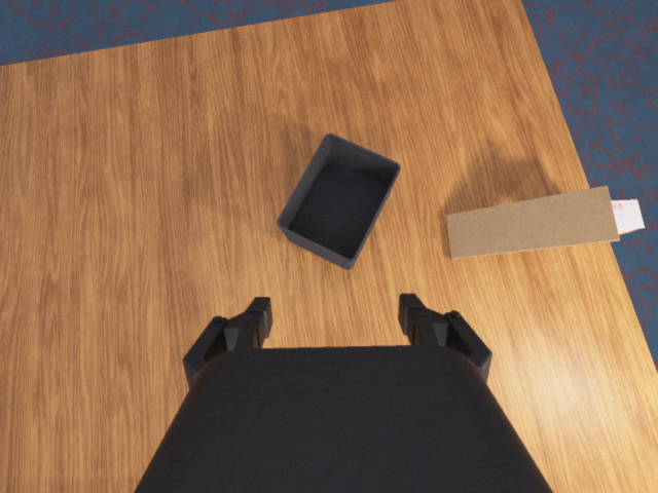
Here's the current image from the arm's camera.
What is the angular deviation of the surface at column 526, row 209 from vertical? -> Approximately 60°.
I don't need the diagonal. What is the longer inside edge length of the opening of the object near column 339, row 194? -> Approximately 0.16 m.
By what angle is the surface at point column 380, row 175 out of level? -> Approximately 90°.
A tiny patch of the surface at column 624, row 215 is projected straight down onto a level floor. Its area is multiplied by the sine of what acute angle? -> Approximately 90°.
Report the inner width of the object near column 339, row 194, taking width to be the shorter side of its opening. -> Approximately 0.12 m.
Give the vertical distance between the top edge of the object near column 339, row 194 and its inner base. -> Approximately 0.09 m.
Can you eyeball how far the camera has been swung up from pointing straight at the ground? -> Approximately 12°.
